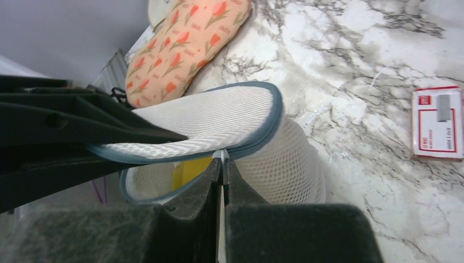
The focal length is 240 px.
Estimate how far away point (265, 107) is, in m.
0.176
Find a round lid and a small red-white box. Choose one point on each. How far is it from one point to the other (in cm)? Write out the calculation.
Round lid: pixel (213, 120), depth ≈ 17.7 cm
Small red-white box: pixel (437, 123), depth ≈ 22.2 cm
Offset across the image ≈ 20.8 cm
Depth offset = 22.2 - 17.7 = 4.5 cm
Total distance = sqrt(offset across the image^2 + depth offset^2) = sqrt(20.8^2 + 4.5^2) = 21.3 cm
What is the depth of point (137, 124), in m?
0.175
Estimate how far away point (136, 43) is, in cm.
62.8
